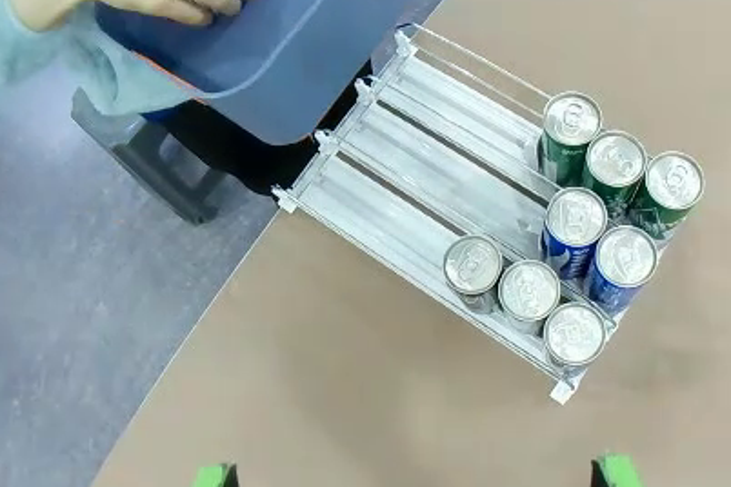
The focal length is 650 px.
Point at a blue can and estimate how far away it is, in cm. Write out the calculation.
Pixel: (622, 271)
Opposite edges: (596, 249), (641, 286)
Size in pixels = sqrt((641 - 596)**2 + (286 - 249)**2) = 58 px
True size ~ 4.8 cm
Distance = focal length * true size / size in pixels = 650 * 4.8 / 58 = 53.8 cm
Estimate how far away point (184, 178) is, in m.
1.728
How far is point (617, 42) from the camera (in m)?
0.706
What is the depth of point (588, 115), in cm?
54.6
